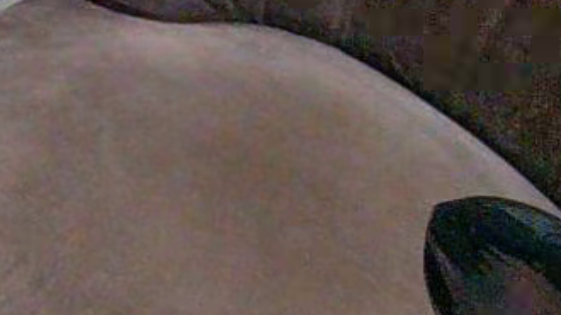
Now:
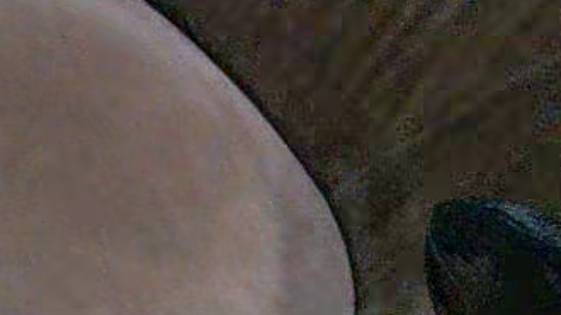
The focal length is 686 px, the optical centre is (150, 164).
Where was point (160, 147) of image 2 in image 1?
[402, 205]
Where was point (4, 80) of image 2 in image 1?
[238, 161]
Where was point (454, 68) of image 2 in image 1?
out of view
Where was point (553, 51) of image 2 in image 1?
out of view
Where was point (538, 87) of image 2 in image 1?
out of view
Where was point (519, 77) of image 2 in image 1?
out of view
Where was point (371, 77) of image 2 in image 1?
out of view
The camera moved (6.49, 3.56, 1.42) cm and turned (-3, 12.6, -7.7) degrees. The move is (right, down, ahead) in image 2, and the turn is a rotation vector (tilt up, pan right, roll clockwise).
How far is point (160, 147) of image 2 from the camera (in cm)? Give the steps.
Same point in image 1: (402, 205)
Lens distortion: small
Corrected for the turn = (402, 205) rotated by (3, -12.6, 7.7) degrees = (236, 190)
Shift in x = 236 - 160 = 76 px
Pixels from centre = 236 - 150 = 86 px
Depth = (focal length · move right - pixels from centre · move ahead) / shift = (686 · 6.49 - 86 · 1.42) / 76 = (4452.14 - 122.12) / 76 = 4330.02 / 76 = 57.0 cm
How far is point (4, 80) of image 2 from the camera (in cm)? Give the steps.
Same point in image 1: (238, 161)
Lens distortion: small
Corrected for the turn = (238, 161) rotated by (3, -12.6, 7.7) degrees = (89, 127)
Shift in x = 89 - 4 = 85 px
Pixels from centre = 89 - 150 = -61 px
Depth = (focal length · move right - pixels from centre · move ahead) / shift = (686 · 6.49 - (-61) · 1.42) / 85 = (4452.14 - (-86.62)) / 85 = 4538.76 / 85 = 53.4 cm
